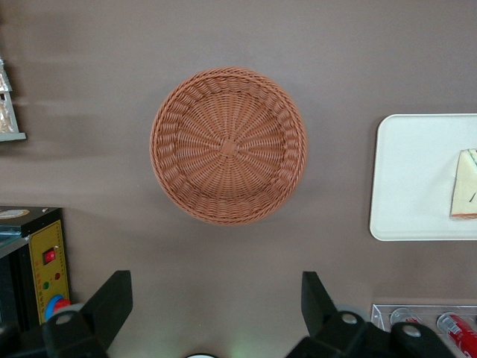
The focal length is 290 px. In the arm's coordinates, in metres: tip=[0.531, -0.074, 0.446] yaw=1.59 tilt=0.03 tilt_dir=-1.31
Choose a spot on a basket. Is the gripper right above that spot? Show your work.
Basket: pixel (227, 148)
Where the gripper would land: (239, 172)
Gap right in the picture: about -0.022 m
Gap up in the picture: about 0.047 m
Picture right, in the arm's axes = (cos(yaw), sin(yaw)) = (cos(1.59), sin(1.59)) = (-0.019, 1.000)
Picture up, in the arm's axes = (-sin(yaw), cos(yaw)) = (-1.000, -0.019)
Move = gap right * picture right + gap up * picture up = -0.022 * (-0.019, 1.000) + 0.047 * (-1.000, -0.019) = (-0.047, -0.023) m
New position = tip + move = (0.531, -0.074) + (-0.047, -0.023) = (0.484, -0.097) m
Distance to move = sqrt((-0.047)^2 + (-0.023)^2) = 0.052 m
Lined up (within 0.02 m)? 0.052 >= 0.02, so no
